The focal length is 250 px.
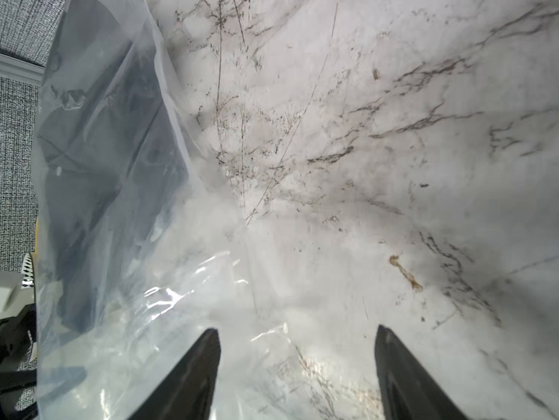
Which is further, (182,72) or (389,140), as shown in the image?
(182,72)

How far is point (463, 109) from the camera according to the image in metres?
0.101

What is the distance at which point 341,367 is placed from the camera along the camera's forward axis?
14.0 cm

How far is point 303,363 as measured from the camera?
0.157 meters

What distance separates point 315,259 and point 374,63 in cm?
10.5

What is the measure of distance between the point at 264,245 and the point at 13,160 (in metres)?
0.818

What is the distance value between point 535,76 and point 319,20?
0.367ft

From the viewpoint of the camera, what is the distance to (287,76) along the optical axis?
164mm

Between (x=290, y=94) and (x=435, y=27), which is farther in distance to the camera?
(x=290, y=94)

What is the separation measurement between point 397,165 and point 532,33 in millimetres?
65

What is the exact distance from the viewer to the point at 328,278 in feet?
0.476

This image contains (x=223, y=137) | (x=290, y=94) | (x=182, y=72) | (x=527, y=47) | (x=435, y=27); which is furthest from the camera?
(x=182, y=72)

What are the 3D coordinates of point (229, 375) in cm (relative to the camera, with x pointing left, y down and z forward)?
(3.7, 11.8, 20.3)

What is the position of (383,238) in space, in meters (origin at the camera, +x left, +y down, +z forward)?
(-0.052, 0.013, 0.124)

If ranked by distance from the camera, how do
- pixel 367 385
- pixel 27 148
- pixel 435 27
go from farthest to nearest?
pixel 27 148 → pixel 367 385 → pixel 435 27

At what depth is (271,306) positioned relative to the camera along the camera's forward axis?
17.4 cm

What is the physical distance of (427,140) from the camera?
110 mm

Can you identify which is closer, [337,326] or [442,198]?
[442,198]

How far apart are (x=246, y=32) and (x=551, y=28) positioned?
6.90 inches

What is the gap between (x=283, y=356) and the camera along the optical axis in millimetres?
167

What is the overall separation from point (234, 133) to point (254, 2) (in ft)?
0.295

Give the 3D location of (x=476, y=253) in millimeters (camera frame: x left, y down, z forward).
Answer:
(-81, 16, 99)

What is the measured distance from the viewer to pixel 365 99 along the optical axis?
129 millimetres
